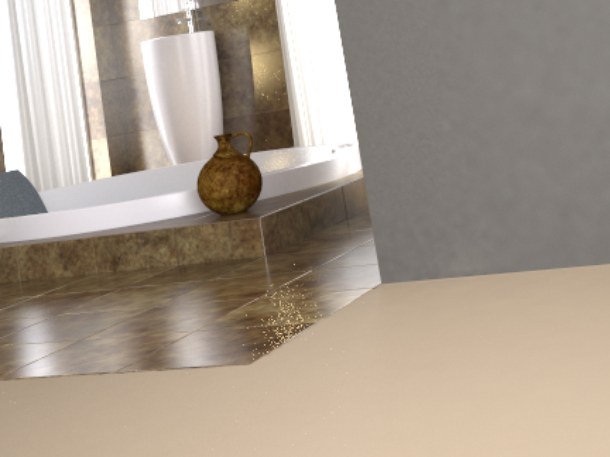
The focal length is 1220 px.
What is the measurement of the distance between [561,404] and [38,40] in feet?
19.1

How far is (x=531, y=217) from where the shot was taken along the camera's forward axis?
10.4 feet

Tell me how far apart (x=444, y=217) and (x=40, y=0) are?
480cm

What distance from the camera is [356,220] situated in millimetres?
4711

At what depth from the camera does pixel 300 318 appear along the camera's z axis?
10.2 feet

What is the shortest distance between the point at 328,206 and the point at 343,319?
1681 millimetres

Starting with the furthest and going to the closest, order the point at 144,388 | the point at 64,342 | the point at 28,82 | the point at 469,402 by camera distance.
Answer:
the point at 28,82
the point at 64,342
the point at 144,388
the point at 469,402

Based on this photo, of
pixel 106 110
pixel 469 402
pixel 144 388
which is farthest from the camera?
pixel 106 110

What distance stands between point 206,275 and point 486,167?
3.82 ft

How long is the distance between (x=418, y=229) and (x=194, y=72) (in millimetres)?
4397

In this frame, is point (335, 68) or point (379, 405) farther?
point (335, 68)

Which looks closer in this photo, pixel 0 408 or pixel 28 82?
pixel 0 408

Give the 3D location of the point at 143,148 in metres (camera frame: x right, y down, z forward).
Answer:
(-1.05, -0.50, 8.17)

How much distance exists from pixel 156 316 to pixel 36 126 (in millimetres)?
4106

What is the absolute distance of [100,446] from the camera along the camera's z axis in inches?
91.4

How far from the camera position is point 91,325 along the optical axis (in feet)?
11.5

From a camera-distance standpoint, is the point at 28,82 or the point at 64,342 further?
the point at 28,82

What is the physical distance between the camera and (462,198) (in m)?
3.23

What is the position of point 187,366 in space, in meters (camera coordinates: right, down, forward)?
(-0.25, 0.27, 2.81)

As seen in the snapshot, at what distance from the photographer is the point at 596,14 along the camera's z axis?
2.99 metres

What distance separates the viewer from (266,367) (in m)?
2.68

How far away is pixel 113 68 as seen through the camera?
26.7 feet

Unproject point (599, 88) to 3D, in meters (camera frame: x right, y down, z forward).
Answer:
(0.72, -0.33, 3.02)
